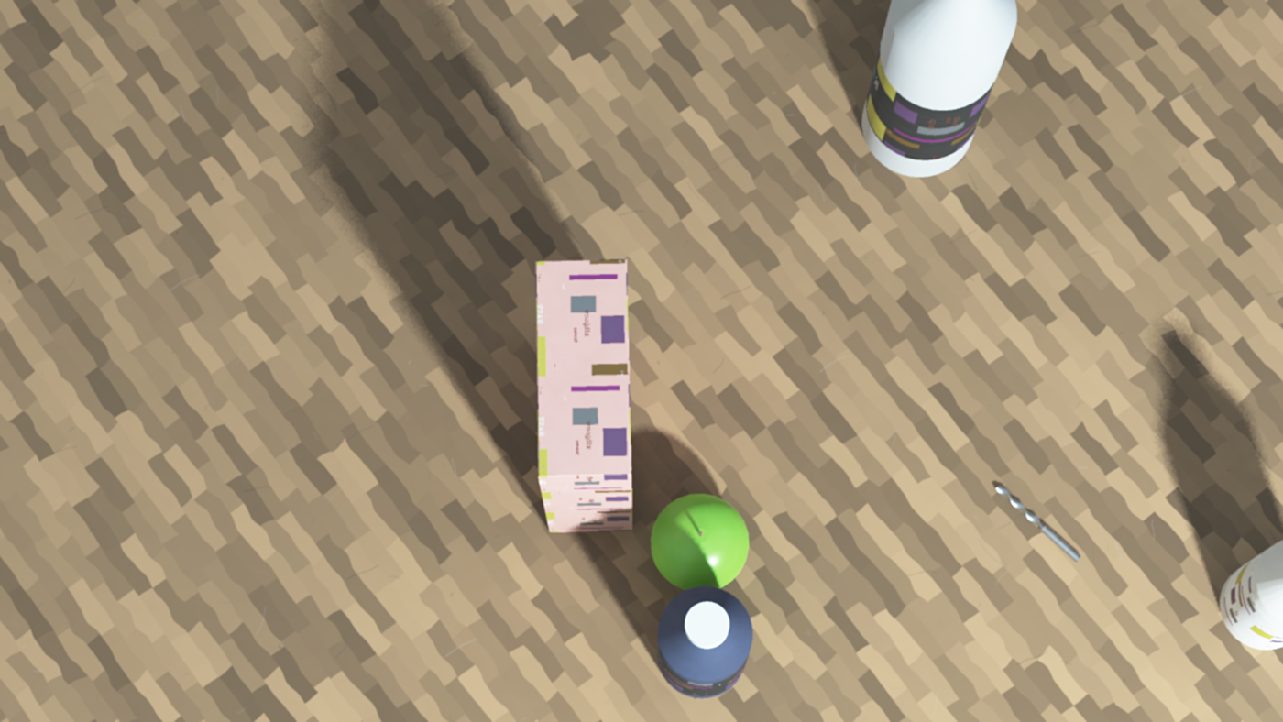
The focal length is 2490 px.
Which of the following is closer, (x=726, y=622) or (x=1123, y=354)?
(x=726, y=622)

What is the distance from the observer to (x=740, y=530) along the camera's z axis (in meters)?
1.826

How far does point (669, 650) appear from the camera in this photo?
174.0 cm

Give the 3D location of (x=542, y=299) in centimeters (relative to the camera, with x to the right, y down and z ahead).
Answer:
(-6.7, -4.2, 170.0)

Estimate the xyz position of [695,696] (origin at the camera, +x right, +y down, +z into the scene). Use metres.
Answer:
(0.040, 0.248, 1.844)

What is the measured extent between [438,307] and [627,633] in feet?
0.957

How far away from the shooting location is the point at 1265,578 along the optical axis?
5.743 feet

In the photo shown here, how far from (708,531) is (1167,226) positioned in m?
0.444

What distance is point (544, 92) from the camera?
196.5 cm

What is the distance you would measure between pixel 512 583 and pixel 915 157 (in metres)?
0.445

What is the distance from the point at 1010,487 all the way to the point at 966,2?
40.5 centimetres

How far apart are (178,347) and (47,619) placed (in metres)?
0.228

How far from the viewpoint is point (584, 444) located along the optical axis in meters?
1.676

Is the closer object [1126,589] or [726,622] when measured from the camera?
[726,622]

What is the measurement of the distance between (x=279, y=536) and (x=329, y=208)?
260mm

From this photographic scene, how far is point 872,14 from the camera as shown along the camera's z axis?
198.1 cm

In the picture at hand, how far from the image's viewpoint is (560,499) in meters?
1.753

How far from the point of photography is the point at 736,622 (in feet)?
5.688

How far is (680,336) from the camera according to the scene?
191.8 centimetres

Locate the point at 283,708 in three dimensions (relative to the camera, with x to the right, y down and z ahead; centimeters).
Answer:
(-26.5, 25.8, 185.0)
